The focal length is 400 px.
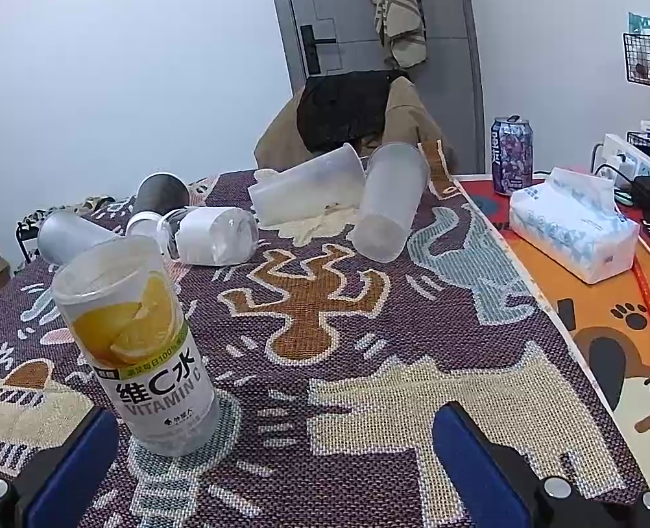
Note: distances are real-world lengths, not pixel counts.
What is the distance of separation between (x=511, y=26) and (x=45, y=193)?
8.146ft

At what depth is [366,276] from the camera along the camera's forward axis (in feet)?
1.28

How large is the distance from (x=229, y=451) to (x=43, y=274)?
0.46m

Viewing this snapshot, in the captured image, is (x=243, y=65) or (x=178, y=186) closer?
(x=178, y=186)

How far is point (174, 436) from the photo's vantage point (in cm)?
20.8

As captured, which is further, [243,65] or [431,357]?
[243,65]

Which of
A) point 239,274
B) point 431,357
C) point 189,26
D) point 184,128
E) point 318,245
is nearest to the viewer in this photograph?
point 431,357

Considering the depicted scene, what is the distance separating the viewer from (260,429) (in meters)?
0.24

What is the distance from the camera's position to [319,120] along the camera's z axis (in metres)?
1.10

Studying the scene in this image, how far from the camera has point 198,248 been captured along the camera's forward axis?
16.88 inches

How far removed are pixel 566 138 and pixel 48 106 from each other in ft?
7.74

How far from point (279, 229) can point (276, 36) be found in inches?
57.92

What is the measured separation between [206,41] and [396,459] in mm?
1889

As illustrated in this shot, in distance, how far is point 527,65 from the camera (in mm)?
1209

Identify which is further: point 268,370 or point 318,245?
point 318,245

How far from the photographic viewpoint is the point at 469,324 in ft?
1.01

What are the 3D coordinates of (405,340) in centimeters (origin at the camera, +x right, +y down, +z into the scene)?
(6.3, 5.8, 30.1)

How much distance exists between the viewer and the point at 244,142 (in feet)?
6.02

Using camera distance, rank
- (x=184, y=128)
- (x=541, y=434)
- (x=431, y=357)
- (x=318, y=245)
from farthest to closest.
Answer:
1. (x=184, y=128)
2. (x=318, y=245)
3. (x=431, y=357)
4. (x=541, y=434)

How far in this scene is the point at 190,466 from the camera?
8.52 inches

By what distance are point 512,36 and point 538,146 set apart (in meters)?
0.45

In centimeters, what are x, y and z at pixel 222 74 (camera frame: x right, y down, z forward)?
(-45.3, -89.7, 167.2)

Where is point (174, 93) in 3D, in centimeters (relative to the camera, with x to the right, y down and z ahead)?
(-69.5, -83.8, 169.8)
